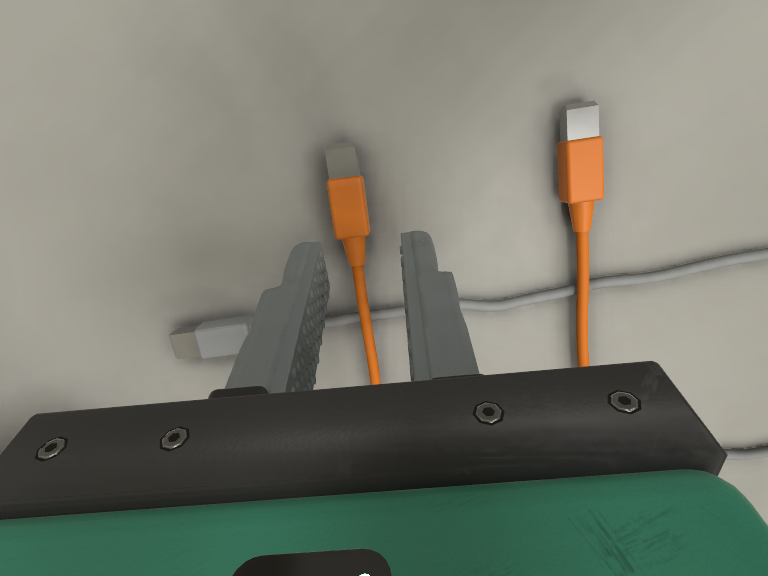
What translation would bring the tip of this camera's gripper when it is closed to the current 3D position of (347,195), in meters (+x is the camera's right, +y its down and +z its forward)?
(-0.007, -0.027, 0.015)

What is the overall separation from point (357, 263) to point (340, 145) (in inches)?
1.85

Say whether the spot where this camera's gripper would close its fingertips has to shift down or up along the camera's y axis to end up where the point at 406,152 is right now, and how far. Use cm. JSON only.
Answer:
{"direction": "up", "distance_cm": 4.5}

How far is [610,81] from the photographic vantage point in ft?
0.58

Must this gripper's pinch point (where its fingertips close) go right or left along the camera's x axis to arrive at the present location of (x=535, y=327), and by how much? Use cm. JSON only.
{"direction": "right", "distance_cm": 7.6}

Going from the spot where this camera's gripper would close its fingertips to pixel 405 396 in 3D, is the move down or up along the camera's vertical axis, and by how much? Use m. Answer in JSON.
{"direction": "down", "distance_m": 0.028}

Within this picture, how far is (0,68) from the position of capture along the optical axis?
0.18m

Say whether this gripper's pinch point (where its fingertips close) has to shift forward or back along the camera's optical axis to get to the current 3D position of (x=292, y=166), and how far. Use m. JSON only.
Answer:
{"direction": "forward", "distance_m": 0.024}

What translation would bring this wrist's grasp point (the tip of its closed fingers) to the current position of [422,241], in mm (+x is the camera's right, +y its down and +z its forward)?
(20, -5, -15)

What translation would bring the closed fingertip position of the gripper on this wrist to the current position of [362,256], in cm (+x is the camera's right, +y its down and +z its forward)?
(-0.2, -0.3, 2.5)

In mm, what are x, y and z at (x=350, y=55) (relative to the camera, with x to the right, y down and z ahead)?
(-13, -89, 175)

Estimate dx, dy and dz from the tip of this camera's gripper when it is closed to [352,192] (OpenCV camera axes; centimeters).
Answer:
(-0.5, -2.8, 1.4)

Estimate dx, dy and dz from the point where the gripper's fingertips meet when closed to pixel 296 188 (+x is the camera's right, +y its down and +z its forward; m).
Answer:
(-0.029, -0.032, 0.027)

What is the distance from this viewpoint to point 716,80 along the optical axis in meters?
0.17

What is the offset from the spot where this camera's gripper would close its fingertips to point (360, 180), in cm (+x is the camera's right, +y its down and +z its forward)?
(-0.2, -3.2, 1.4)

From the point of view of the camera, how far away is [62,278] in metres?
0.20

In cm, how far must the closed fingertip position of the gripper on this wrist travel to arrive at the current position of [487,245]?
6.2

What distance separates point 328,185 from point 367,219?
2.0 centimetres

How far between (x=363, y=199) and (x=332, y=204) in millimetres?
12

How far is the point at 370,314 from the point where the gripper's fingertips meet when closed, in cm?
4.3
